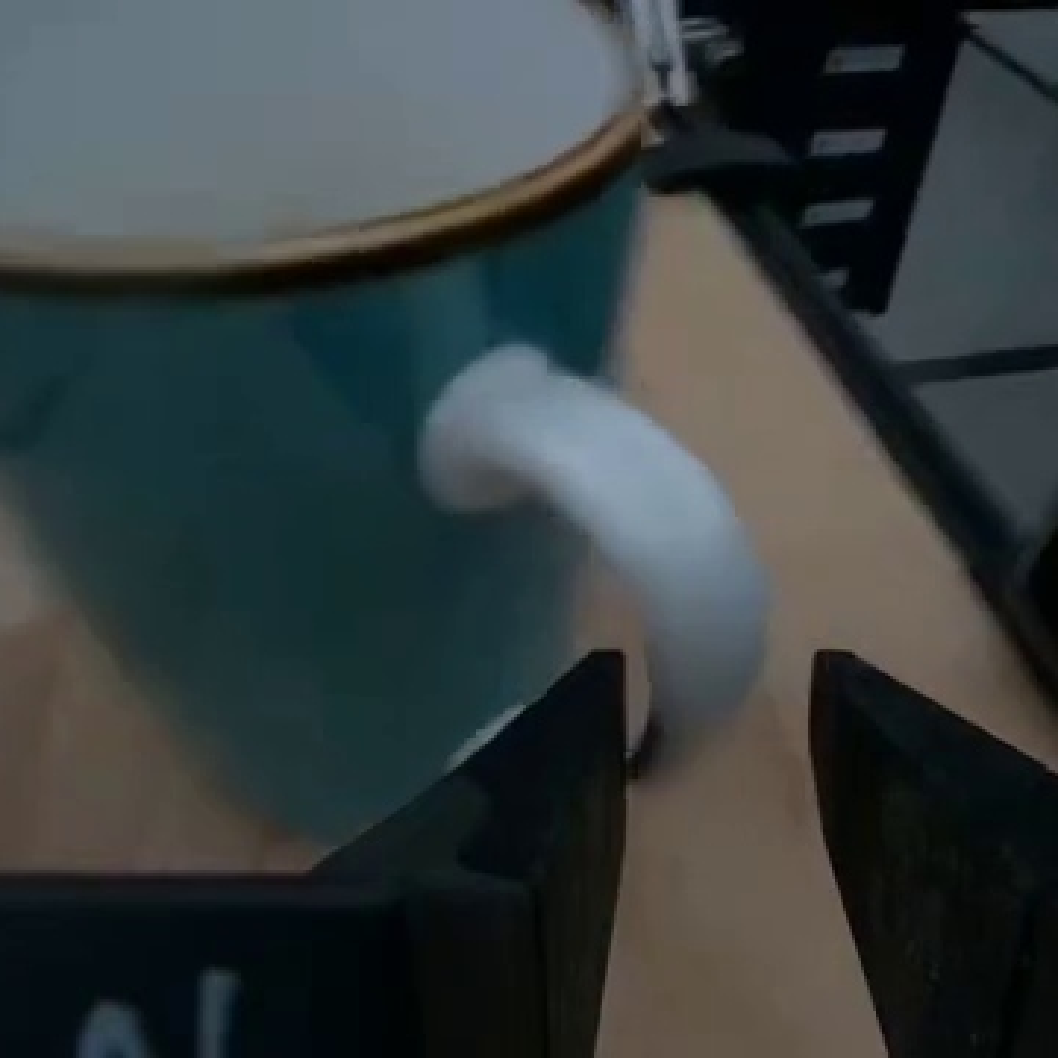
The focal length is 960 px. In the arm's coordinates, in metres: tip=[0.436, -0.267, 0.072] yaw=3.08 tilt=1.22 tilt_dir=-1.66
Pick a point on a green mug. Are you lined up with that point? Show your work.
Green mug: at (166, 274)
Going straight down, the gripper lands at: (678, 980)
Gap right in the image ≈ -0.057 m
Gap up in the image ≈ 0.009 m
Image right, in the arm's axes = (cos(yaw), sin(yaw)) = (cos(3.08), sin(3.08)) = (-0.998, 0.062)
Image up, in the arm's axes = (-sin(yaw), cos(yaw)) = (-0.062, -0.998)
Move = gap right · image right + gap up · image up = -0.057 · (-0.998, 0.062) + 0.009 · (-0.062, -0.998) = (0.056, -0.013) m
New position = tip + move = (0.436, -0.267) + (0.056, -0.013) = (0.492, -0.280) m
Length of the move = √(0.056² + (-0.013)²) = 0.057 m
Lined up (within 0.02 m)? 0.057 ≥ 0.02, so no
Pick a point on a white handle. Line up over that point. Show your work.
White handle: at (533, 430)
Going straight down, the gripper lands at: (678, 980)
Gap right in the image ≈ -0.024 m
Gap up in the image ≈ 0.010 m
Image right, in the arm's axes = (cos(yaw), sin(yaw)) = (cos(3.08), sin(3.08)) = (-0.998, 0.062)
Image up, in the arm's axes = (-sin(yaw), cos(yaw)) = (-0.062, -0.998)
Move = gap right · image right + gap up · image up = -0.024 · (-0.998, 0.062) + 0.010 · (-0.062, -0.998) = (0.023, -0.011) m
New position = tip + move = (0.436, -0.267) + (0.023, -0.011) = (0.459, -0.278) m
Length of the move = √(0.023² + (-0.011)²) = 0.025 m
Lined up before the move (within 0.02 m)? 0.025 ≥ 0.02, so no
